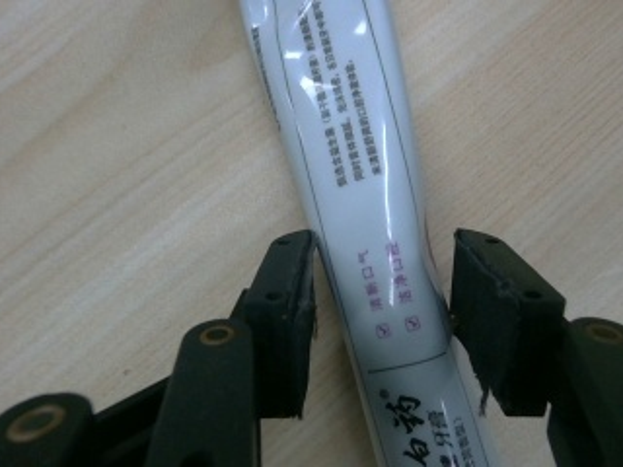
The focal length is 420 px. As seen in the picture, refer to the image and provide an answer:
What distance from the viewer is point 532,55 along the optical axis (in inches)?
5.02

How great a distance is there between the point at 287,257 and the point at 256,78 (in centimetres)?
7.0

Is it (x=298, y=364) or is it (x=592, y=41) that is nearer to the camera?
(x=298, y=364)

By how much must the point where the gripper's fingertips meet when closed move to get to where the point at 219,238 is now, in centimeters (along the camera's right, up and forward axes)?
(-4.7, 0.6, 1.3)

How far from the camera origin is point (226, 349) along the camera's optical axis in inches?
2.57

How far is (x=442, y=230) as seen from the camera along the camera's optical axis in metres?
0.123

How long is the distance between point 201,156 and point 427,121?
0.225ft

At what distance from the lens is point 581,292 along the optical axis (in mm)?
120

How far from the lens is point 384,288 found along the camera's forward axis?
0.282ft

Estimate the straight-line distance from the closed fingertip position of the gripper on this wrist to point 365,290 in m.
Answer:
0.027

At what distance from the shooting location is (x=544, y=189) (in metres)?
0.123

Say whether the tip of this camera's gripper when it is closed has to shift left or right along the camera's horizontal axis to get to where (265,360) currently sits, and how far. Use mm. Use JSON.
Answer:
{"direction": "left", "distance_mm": 28}

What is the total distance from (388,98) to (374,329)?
49mm

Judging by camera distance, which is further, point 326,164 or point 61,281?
point 61,281

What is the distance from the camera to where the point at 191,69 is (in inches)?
5.14

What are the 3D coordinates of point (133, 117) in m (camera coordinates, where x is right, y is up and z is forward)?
(-0.052, 0.034, 0.130)

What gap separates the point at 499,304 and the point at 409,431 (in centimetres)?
3.4

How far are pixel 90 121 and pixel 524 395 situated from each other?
0.133m

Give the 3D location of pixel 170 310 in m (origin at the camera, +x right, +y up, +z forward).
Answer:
(-0.039, -0.022, 0.124)

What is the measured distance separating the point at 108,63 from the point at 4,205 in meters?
0.050

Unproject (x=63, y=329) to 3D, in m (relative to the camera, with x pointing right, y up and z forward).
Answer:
(-0.069, -0.027, 0.124)

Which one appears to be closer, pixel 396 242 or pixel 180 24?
pixel 396 242

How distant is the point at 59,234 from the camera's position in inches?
4.99

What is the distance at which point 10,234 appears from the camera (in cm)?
12.7

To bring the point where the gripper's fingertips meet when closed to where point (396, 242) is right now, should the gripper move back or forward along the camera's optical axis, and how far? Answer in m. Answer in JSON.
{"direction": "back", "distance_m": 0.026}
